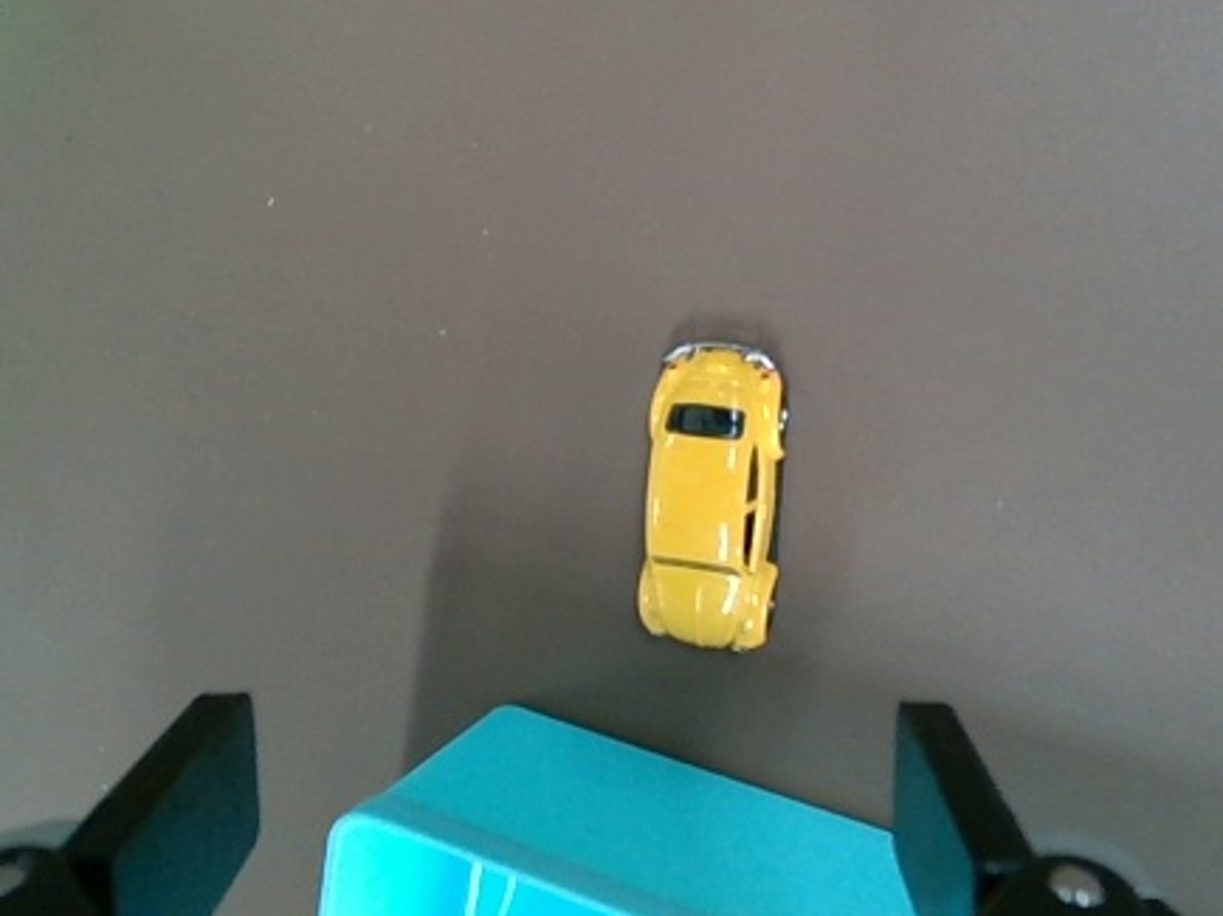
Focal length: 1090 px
> Estimate the yellow beetle car's real width, not how big it looks in the image. Measure in centimetres.
4.6 cm
> I'd like the real length of the yellow beetle car, please. Measure in centimetres.
10.6 cm
> distance camera the yellow beetle car
Measure in centimetres.
36.5 cm
> How much distance lies between the yellow beetle car near (717, 407) and the turquoise bin near (548, 861), point to point, in centimetres?
14.9 cm
